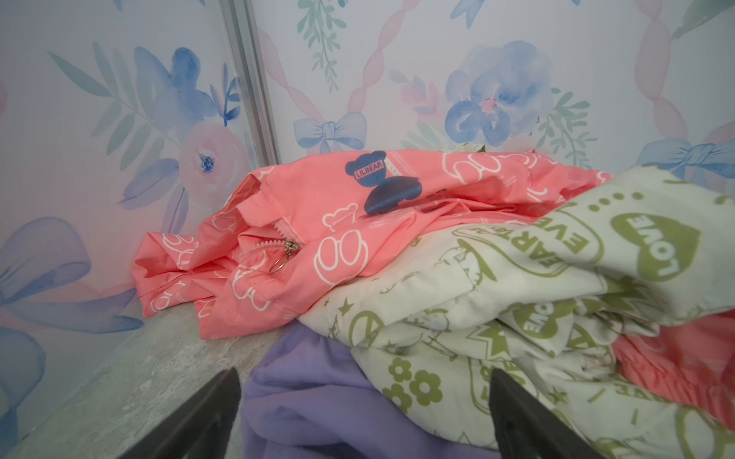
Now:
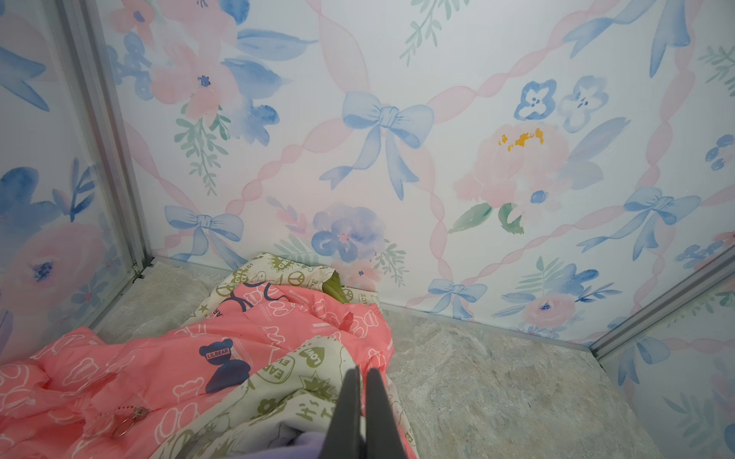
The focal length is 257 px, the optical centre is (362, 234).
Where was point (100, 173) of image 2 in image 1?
[243, 88]
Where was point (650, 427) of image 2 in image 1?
out of view
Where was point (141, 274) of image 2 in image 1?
hidden
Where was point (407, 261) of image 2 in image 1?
[593, 121]
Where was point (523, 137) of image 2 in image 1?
out of view
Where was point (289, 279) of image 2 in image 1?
hidden
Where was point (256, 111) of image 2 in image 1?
out of view
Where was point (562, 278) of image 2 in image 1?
out of view
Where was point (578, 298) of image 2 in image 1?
out of view
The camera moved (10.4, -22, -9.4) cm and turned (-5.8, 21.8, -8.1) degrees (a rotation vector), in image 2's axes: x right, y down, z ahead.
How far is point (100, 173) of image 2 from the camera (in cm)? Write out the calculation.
Same point in image 1: (243, 88)
Lens distortion: small, but non-square pixels can throw off triangulation
Estimated depth ≈ 39.8 cm
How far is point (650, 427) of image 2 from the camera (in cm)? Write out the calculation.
Same point in image 1: out of view, so can't triangulate
Estimated depth ≈ 62.7 cm
